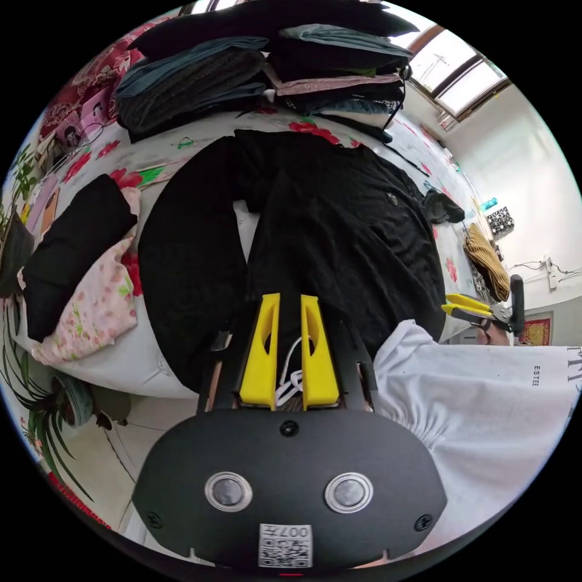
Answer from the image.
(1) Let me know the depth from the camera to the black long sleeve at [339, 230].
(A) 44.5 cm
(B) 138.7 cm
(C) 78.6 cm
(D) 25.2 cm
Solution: (D)
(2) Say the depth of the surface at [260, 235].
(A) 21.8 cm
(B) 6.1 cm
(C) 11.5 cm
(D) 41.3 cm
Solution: (A)
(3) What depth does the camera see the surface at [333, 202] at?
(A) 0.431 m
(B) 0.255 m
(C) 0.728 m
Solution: (B)
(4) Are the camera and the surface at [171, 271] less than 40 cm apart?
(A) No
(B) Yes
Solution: (B)
